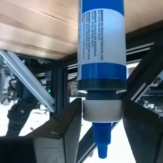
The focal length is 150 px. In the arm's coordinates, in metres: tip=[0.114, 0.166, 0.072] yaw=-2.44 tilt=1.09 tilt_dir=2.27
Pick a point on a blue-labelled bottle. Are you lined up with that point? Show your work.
Blue-labelled bottle: pixel (101, 45)
Where the gripper would land if it went straight down: (104, 1)
Offset right in the image ≈ -0.005 m
Offset up in the image ≈ 0.021 m (measured in the arm's xy plane; from this camera angle, the point appears below the landing spot)
Image right, in the arm's axes = (cos(yaw), sin(yaw)) = (cos(-2.44), sin(-2.44)) = (-0.764, -0.645)
Image up, in the arm's axes = (-sin(yaw), cos(yaw)) = (0.645, -0.764)
Move = offset right * image right + offset up * image up = -0.005 * (-0.764, -0.645) + 0.021 * (0.645, -0.764) = (0.017, -0.013) m
Goal = tip + move = (0.114, 0.166) + (0.017, -0.013) = (0.131, 0.153) m
Length of the move = sqrt(0.017^2 + (-0.013)^2) = 0.021 m
Lined up (within 0.02 m)? 0.021 >= 0.02, so no
